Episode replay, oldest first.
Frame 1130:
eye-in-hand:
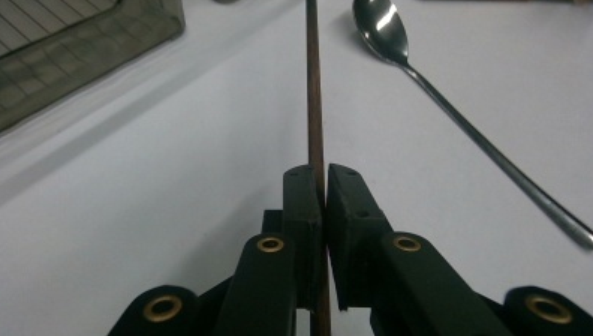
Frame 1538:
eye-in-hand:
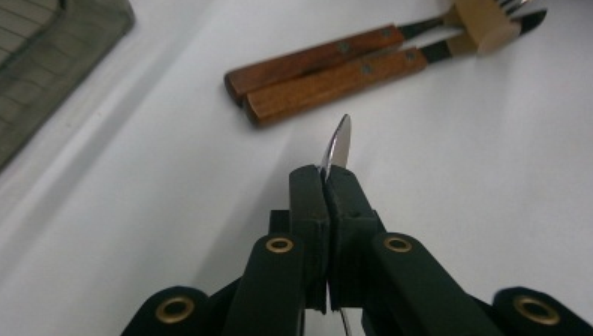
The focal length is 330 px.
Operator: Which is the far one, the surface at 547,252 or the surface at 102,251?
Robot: The surface at 547,252.
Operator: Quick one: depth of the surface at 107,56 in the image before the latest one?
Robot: 15.8 cm.
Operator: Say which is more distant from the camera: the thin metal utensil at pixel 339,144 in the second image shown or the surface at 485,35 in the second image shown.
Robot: The surface at 485,35 in the second image shown.
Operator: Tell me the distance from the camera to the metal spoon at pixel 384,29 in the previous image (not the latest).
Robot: 19.6 cm.
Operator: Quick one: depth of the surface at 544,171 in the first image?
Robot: 17.4 cm.
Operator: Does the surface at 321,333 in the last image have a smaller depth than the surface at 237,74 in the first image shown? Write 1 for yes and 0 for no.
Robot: 1
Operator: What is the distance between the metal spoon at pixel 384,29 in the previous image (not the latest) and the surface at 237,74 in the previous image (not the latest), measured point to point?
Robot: 9.2 cm.
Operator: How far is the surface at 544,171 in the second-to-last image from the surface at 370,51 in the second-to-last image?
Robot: 11.7 cm.
